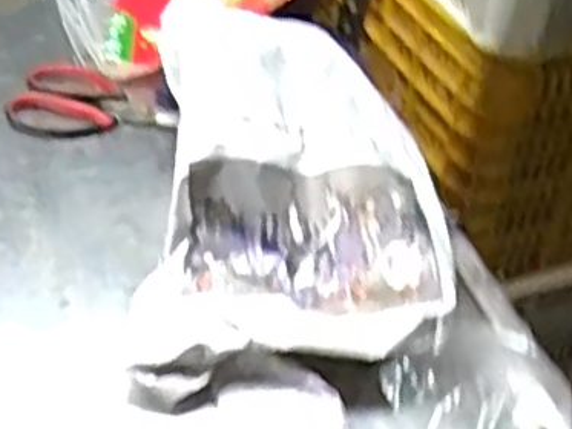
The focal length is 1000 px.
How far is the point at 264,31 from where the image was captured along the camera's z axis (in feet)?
2.59

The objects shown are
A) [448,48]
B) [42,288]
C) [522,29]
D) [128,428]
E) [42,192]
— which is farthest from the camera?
[448,48]

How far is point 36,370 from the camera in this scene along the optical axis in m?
0.69

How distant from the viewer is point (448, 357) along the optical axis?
648 millimetres

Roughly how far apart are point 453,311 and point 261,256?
0.14 meters

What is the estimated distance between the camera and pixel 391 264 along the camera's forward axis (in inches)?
27.10

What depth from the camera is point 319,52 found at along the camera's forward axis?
78.5 centimetres

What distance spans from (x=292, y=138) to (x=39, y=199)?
0.683 ft

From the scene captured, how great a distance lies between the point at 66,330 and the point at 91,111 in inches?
9.55

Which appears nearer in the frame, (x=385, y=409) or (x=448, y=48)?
(x=385, y=409)

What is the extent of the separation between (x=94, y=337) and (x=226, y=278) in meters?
0.10

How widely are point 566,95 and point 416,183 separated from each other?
0.43 metres

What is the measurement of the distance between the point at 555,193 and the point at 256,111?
580mm

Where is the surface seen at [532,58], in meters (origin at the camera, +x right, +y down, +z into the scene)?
(0.254, -0.160, 1.033)

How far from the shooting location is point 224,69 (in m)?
0.76

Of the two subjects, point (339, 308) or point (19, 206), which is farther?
point (19, 206)

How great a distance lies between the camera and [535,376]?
63.4cm

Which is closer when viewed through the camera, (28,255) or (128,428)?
(128,428)

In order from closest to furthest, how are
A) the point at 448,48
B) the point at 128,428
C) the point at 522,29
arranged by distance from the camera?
the point at 128,428 < the point at 522,29 < the point at 448,48

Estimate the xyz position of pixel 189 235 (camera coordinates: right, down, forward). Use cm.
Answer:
(-6.8, 1.5, 71.0)

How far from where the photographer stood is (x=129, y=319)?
2.270 ft

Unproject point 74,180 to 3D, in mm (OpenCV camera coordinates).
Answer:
(-172, -28, 814)

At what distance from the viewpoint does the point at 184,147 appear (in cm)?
72.4
